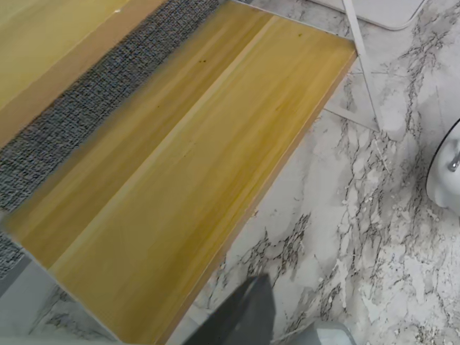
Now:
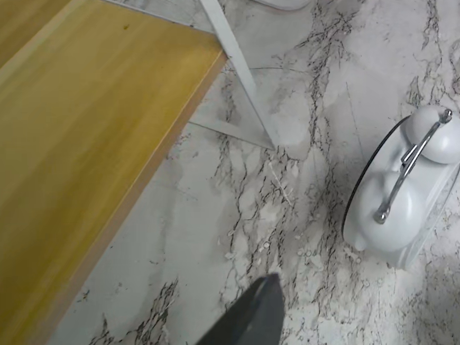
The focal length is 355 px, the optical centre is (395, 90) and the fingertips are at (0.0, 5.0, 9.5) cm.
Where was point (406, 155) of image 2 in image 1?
out of view
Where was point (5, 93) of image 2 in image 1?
[239, 70]
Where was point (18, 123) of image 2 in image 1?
[245, 88]
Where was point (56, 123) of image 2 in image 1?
[264, 89]
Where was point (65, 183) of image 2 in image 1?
[265, 126]
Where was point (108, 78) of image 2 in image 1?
[290, 65]
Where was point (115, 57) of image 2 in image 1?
[294, 52]
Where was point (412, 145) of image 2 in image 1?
out of view
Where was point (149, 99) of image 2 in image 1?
[312, 77]
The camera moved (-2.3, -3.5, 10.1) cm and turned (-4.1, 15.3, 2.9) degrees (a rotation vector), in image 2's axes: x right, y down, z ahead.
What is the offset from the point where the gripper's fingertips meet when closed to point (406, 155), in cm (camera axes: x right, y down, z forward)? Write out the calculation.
In image 1: out of view, so can't triangulate
Depth ≈ 24.3 cm
Right of the camera ≈ 0.8 cm
Down from the camera ≈ 4.2 cm
From the fingertips = (right, down, depth) − fingertips = (0.8, 4.2, 24.3) − (0.0, 5.0, 9.5) = (0.8, -0.8, 14.8) cm
If I closed now, would that point be between the fingertips? no
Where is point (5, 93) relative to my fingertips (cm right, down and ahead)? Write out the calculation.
In image 1: (239, 70)
Lens distortion: small
With the camera's turn undone = (239, 70) rotated by (4.1, -15.3, -2.9) degrees = (104, 50)
Disparity in x = 104 − 5 = 99 px
Pixels from centre = 104 − 395 = -291 px
Depth = (focal length × move right − pixels from centre × move ahead) ÷ disparity = (355 × (-2.3) − (-291) × 10.1) ÷ 99 = (-816.5 − (-2939.1)) ÷ 99 = 2122.6 ÷ 99 = 21.4 cm
Right of the camera = (x − centre x) × depth ÷ focal length = (5 − 395) × 21.4 ÷ 355 = -23.5 cm
Down from the camera = (y − centre y) × depth ÷ focal length = (93 − 90) × 21.4 ÷ 355 = 0.2 cm
From the fingertips = (right, down, depth) − fingertips = (-23.5, 0.2, 21.4) − (0.0, 5.0, 9.5) = (-23.5, -4.8, 11.9) cm
If I closed now, would that point be between the fingertips? no
